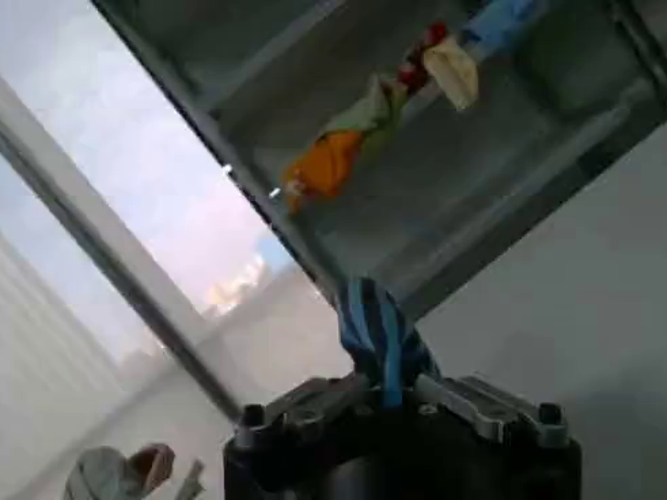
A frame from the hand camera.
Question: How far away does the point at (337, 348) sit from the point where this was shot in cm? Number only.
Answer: 175

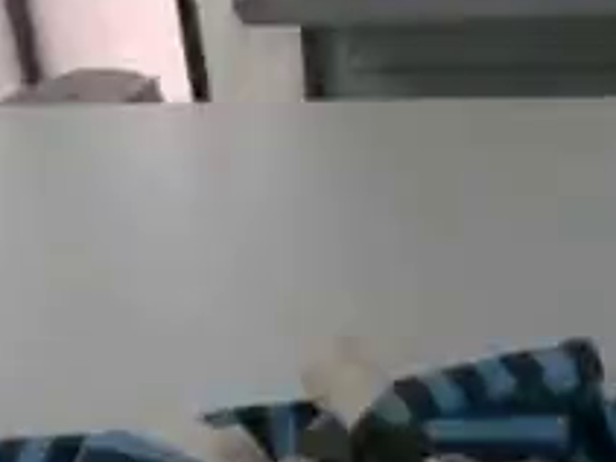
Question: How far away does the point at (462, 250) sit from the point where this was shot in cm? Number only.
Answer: 40

